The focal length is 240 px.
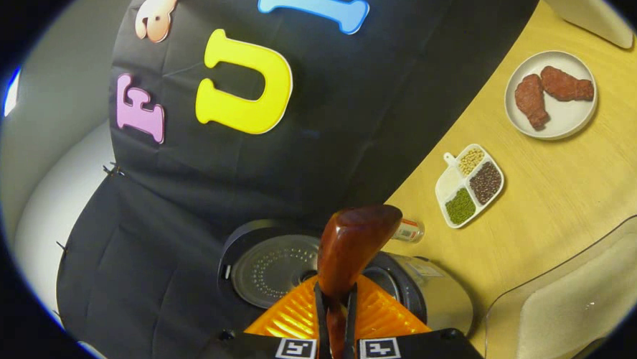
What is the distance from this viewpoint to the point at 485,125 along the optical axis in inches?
15.64

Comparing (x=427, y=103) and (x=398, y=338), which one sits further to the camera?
(x=427, y=103)

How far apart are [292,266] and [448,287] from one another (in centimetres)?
24.6

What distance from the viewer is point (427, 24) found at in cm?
38.3

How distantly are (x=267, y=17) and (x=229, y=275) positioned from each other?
2.123 ft

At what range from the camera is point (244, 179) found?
782 millimetres

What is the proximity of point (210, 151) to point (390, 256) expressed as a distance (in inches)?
26.65

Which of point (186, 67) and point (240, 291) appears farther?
point (186, 67)

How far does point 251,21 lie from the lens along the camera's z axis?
0.46 m

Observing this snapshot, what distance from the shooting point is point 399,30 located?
1.359ft

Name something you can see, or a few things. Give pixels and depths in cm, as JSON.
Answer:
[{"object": "open rice cooker", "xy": [275, 270], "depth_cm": 35.1}]

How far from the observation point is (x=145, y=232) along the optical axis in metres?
0.80

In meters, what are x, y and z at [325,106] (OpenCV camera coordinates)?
(0.016, -0.217, 0.584)

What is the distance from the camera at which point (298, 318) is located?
0.289 feet

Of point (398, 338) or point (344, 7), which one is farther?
point (344, 7)

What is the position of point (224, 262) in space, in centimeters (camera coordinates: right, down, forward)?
(-14.1, 13.9, 30.6)

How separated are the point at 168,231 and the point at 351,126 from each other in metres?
0.90

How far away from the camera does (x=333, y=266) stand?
0.330 feet
